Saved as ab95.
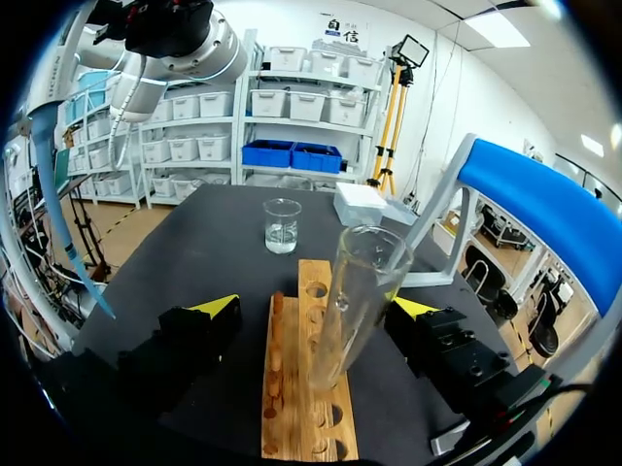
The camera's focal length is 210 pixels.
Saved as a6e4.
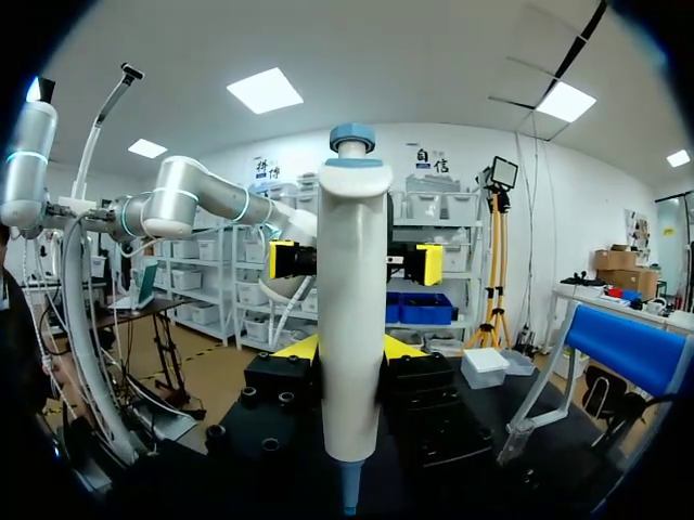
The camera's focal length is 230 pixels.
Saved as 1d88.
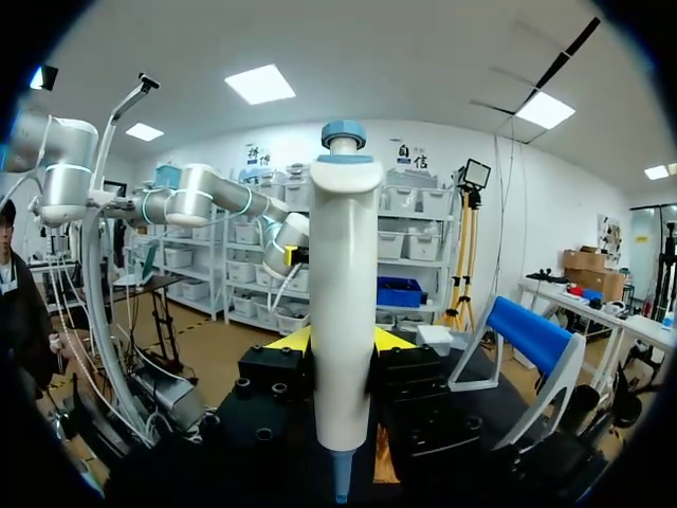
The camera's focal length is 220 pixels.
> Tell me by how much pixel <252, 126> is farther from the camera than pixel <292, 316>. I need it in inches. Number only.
22.1
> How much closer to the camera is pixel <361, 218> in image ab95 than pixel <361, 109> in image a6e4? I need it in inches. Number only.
64.9
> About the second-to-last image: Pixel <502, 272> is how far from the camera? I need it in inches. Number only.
68.1
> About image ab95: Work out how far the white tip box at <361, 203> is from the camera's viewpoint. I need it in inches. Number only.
18.1
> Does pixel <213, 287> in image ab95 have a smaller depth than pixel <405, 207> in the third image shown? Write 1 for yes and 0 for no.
1
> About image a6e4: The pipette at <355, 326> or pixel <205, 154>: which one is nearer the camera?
pipette at <355, 326>
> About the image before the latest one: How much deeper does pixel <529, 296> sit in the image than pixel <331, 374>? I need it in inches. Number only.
74.7
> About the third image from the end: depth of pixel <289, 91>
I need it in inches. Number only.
52.0
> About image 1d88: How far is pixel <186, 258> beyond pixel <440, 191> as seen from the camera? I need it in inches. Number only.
32.1
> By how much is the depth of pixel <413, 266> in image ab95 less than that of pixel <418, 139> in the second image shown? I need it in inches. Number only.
75.2
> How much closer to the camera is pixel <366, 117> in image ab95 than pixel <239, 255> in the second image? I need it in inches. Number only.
23.4
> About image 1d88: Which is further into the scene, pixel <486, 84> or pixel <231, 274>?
pixel <231, 274>
